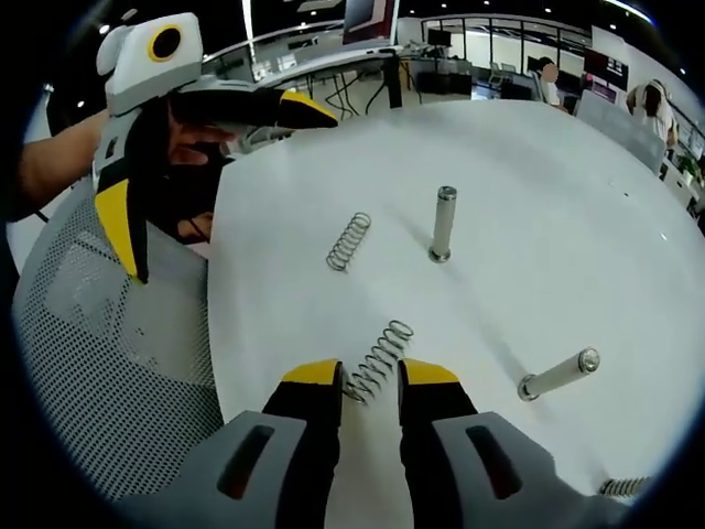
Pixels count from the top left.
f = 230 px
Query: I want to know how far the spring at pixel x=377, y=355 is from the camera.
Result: 12.8 cm.
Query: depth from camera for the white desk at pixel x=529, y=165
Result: 24.6 cm.
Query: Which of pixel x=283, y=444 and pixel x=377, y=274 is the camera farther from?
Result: Pixel x=377, y=274.
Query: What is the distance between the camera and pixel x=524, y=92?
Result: 247.2 cm.
